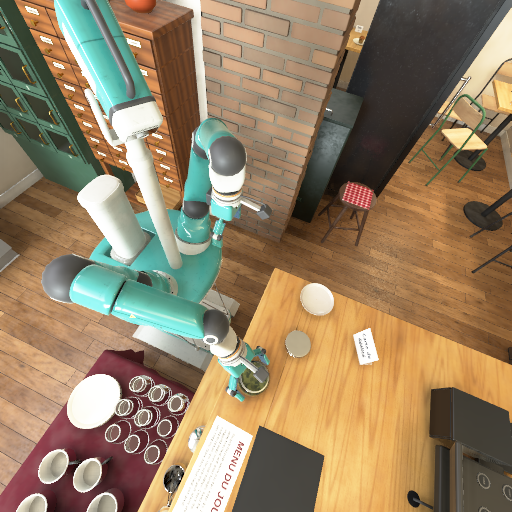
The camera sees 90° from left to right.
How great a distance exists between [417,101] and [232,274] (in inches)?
71.55

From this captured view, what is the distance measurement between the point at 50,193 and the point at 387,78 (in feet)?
9.602

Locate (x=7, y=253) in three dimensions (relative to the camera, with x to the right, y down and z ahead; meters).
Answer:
(-1.880, -0.019, 1.942)

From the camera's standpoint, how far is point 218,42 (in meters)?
1.239

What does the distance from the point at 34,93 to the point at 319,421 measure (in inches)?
87.19

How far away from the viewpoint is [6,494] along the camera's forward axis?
0.832 metres

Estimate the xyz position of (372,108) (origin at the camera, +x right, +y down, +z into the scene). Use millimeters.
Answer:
(863, -1092, 1900)

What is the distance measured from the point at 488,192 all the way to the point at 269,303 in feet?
11.692

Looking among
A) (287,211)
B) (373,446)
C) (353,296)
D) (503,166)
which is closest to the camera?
(373,446)

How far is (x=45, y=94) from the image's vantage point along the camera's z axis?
4.908 ft

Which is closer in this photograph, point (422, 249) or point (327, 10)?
point (327, 10)

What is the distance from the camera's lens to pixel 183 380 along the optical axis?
168.8cm

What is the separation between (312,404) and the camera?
0.678m

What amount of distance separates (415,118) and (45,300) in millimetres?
2983

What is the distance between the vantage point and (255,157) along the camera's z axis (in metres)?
1.685

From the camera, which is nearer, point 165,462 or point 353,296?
point 165,462

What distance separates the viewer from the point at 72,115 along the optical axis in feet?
5.498

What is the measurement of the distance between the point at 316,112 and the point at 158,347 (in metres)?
1.647

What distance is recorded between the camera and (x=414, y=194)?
285.3 centimetres

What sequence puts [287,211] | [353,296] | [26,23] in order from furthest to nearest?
[353,296]
[287,211]
[26,23]

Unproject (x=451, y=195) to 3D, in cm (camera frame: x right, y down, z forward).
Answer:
(221.3, -68.5, 290.5)

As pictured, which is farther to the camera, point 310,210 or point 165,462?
point 310,210

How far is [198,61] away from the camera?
4.469ft
